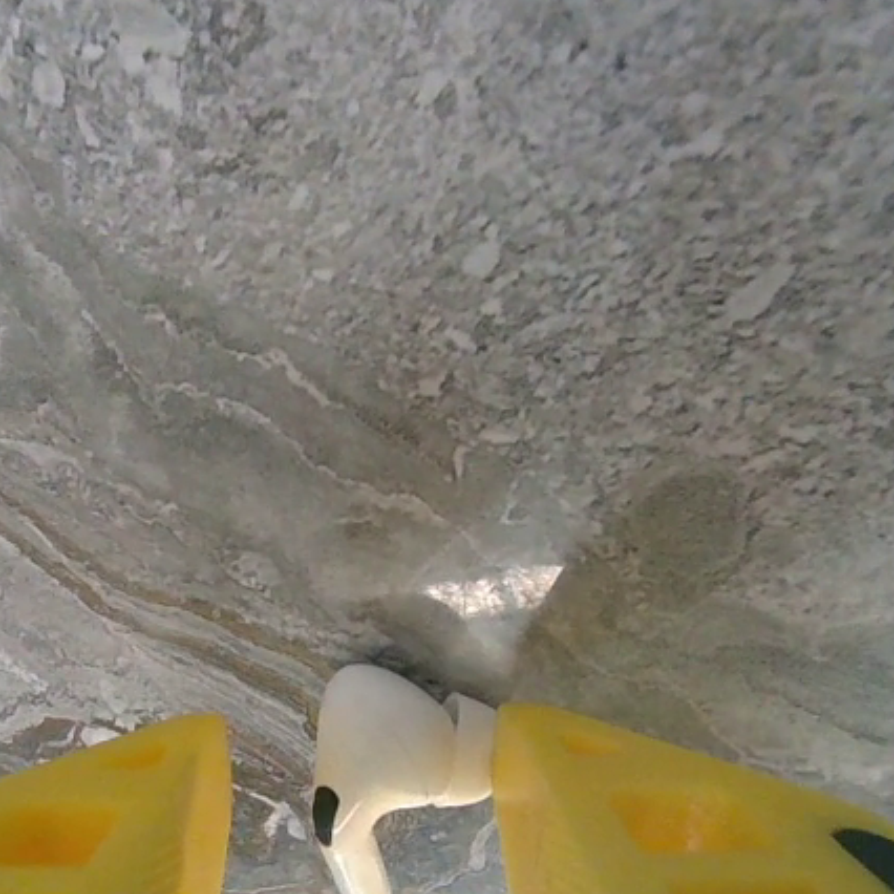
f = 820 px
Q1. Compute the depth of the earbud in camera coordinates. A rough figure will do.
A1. 9 cm.

